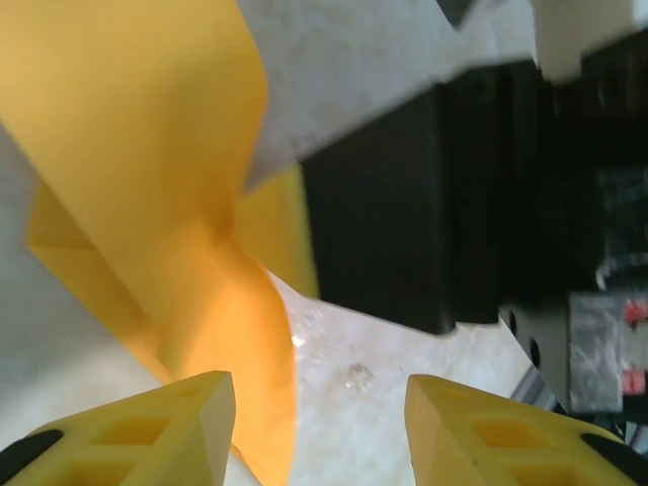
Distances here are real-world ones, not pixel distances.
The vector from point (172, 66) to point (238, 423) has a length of 133 mm.
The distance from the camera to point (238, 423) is 152 mm.
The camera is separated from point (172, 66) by 138 mm.
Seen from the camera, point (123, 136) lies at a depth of 130 mm.
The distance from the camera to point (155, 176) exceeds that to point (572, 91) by 66 mm.
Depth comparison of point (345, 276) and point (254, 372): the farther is point (254, 372).
